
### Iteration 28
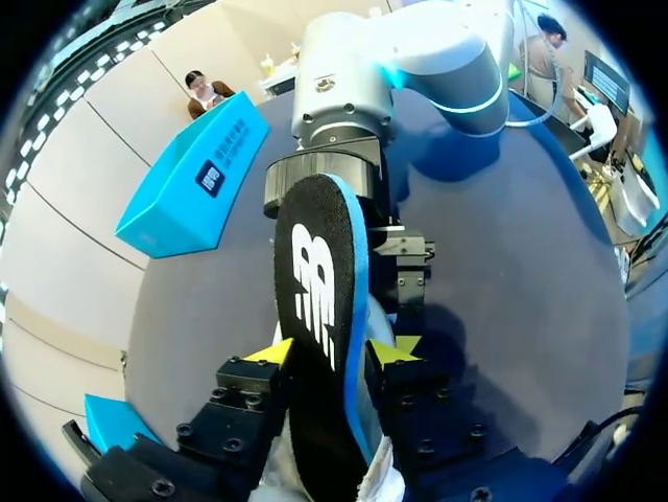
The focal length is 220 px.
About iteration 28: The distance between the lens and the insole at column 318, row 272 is 9.1 cm.
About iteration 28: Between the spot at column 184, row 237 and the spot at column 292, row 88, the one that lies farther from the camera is the spot at column 292, row 88.

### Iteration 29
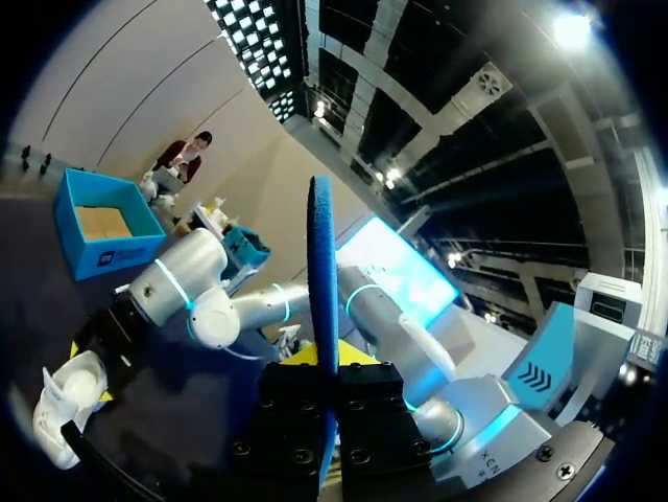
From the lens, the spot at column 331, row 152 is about 667.4 cm away.
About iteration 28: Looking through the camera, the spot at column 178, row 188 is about 26.9 cm away.
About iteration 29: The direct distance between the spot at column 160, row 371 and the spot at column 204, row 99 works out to 233.2 cm.
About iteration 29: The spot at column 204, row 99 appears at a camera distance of 150.3 cm.
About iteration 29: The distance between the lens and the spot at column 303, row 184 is 233.8 cm.
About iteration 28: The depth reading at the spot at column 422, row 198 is 25.0 cm.
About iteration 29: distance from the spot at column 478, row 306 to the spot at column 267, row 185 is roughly 753.8 cm
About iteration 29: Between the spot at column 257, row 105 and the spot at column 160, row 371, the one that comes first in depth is the spot at column 160, row 371.
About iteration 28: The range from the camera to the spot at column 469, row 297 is 18.3 cm.
